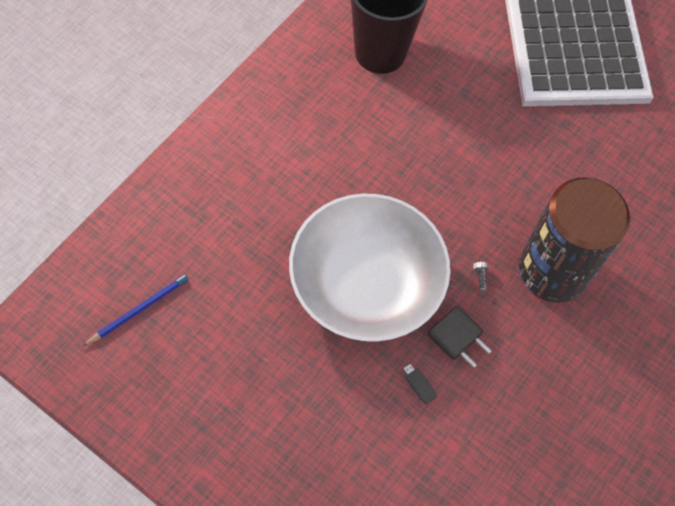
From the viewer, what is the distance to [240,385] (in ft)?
2.726

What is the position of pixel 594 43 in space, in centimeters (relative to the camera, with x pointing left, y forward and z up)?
(-26.1, 98.4, 21.3)

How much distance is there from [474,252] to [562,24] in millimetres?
271

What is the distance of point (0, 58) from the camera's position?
6.448 ft

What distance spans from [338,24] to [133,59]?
1082 mm

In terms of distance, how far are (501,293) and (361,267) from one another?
0.425ft

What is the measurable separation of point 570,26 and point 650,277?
0.277 m

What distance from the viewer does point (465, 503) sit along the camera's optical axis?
31.43 inches

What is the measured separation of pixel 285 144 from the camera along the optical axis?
933mm

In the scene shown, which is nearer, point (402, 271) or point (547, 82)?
point (402, 271)

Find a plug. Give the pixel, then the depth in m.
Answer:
(457,335), 0.845 m

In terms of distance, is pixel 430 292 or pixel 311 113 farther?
pixel 311 113

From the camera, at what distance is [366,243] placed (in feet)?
2.914

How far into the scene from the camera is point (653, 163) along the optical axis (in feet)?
3.098

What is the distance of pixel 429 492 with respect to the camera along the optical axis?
31.53 inches

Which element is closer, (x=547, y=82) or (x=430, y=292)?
(x=430, y=292)

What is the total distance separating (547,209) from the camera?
0.792 m

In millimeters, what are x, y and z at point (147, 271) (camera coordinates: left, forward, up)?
(171, 871, -17)

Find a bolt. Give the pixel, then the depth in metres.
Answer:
(481, 271), 0.876 metres
